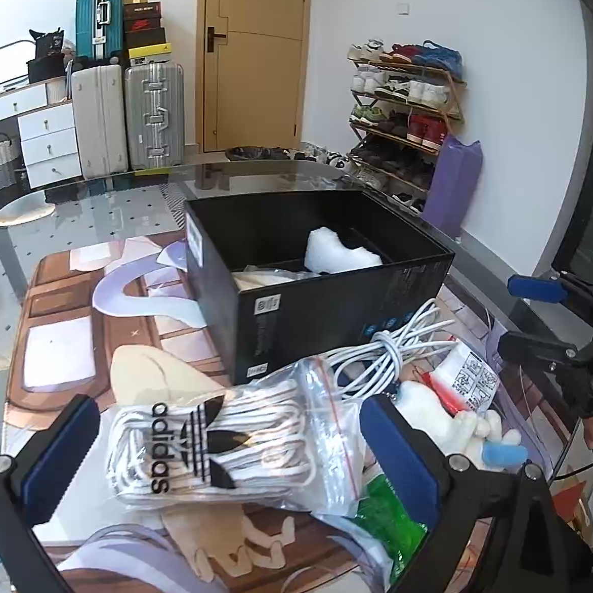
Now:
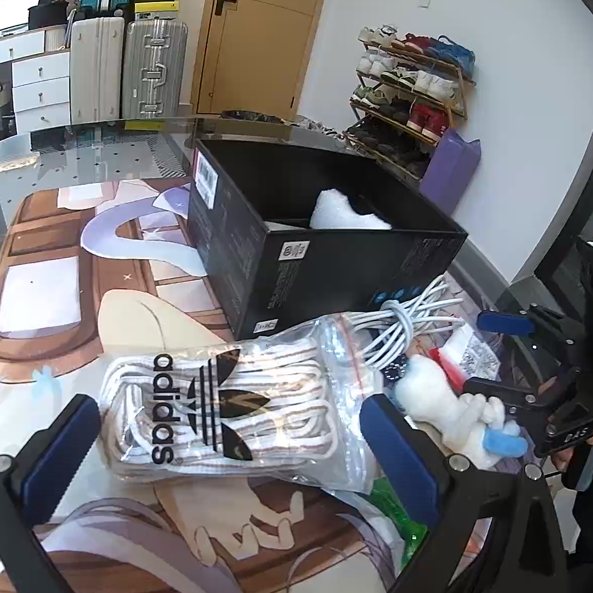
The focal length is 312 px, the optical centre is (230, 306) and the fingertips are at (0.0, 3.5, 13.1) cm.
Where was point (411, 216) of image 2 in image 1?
[401, 242]
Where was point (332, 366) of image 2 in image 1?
[312, 402]
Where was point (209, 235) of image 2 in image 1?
[203, 290]
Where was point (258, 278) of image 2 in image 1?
[239, 331]
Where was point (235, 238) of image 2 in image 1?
[219, 295]
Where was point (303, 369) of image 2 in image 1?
[281, 408]
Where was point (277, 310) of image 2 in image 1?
[265, 355]
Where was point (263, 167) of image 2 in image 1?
[251, 217]
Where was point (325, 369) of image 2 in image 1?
[304, 406]
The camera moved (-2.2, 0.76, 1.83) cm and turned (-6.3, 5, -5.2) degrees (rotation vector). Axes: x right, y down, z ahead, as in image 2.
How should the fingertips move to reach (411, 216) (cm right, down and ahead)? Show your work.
Same point in image 1: (401, 242)
Lens distortion: too large to triangulate
Estimated depth ≈ 22.4 cm
Right of the camera ≈ 15.3 cm
Down from the camera ≈ -7.6 cm
Offset = (right, down, depth) − fingertips = (15.3, -7.6, 22.4) − (0.0, 3.5, 13.1) = (15.3, -11.1, 9.3) cm
Between the fingers? no
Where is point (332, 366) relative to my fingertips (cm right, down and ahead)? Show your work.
Same point in image 1: (312, 402)
Lens distortion: small
Corrected for the turn = (312, 402) rotated by (6.3, -5, 5.2) degrees = (275, 370)
Disparity in x = 275 − 332 = -57 px
Pixels from centre = 275 − 230 = 45 px
Depth = (focal length × move right − pixels from centre × move ahead) / disparity = (312 × (-2.2) − 45 × 1.83) / (-57) = (-686.4 − 82.35) / (-57) = -768.75 / (-57) = 13.5 cm
Right of the camera ≈ 4.6 cm
Down from the camera ≈ 2.7 cm
Offset = (right, down, depth) − fingertips = (4.6, 2.7, 13.5) − (0.0, 3.5, 13.1) = (4.6, -0.8, 0.4) cm
Between the fingers? maybe
